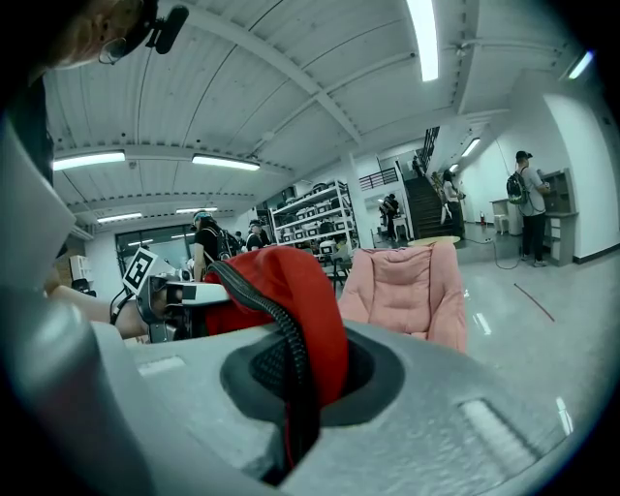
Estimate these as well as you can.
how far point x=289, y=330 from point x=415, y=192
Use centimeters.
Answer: roughly 583.0 centimeters
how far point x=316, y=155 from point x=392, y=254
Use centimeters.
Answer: roughly 325.3 centimeters
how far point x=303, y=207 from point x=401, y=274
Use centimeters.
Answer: roughly 306.4 centimeters
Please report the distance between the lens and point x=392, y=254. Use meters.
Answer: Roughly 0.883 meters from the viewpoint.
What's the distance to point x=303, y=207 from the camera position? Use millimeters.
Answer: I'd estimate 3560 millimeters.
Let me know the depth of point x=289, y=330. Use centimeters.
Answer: 8.2 centimeters or so.
